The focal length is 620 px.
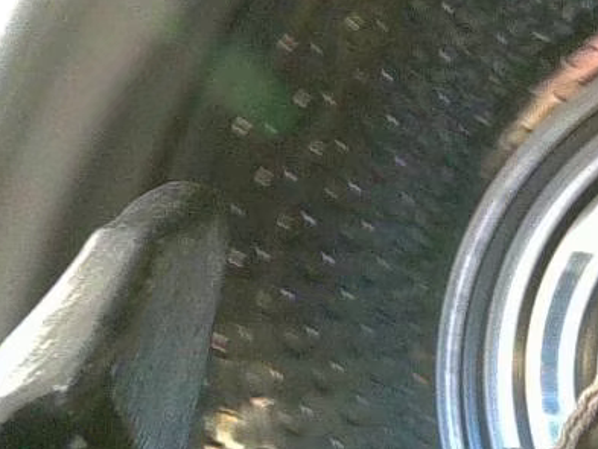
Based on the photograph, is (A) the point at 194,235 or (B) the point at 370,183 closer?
(A) the point at 194,235

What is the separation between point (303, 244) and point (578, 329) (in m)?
0.273

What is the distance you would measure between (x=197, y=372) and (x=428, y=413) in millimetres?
495

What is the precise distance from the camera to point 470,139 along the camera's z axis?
0.522m

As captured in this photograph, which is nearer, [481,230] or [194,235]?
[194,235]

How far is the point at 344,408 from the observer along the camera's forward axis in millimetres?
485

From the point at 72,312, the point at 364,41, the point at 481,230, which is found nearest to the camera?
the point at 72,312

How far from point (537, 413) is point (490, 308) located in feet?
0.332

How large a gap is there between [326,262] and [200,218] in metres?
0.394

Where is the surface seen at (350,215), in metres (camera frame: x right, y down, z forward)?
(0.042, -0.007, 0.487)

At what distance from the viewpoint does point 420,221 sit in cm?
53.3

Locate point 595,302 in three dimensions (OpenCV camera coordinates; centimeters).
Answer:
(26.6, 7.0, 52.6)

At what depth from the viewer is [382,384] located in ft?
1.700

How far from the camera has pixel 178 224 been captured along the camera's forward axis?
8.0cm

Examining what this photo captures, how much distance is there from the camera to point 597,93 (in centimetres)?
50.7

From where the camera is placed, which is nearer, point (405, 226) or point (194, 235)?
point (194, 235)

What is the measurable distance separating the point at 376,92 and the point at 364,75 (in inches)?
0.84

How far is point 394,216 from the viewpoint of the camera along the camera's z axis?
0.517 meters

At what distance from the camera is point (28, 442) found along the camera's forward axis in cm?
7.2

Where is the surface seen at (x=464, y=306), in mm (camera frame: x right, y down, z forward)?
(152, 75, 551)

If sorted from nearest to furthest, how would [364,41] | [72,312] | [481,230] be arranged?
[72,312], [364,41], [481,230]

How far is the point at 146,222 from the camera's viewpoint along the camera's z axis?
3.01 inches

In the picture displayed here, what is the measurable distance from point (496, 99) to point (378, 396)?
0.271 metres
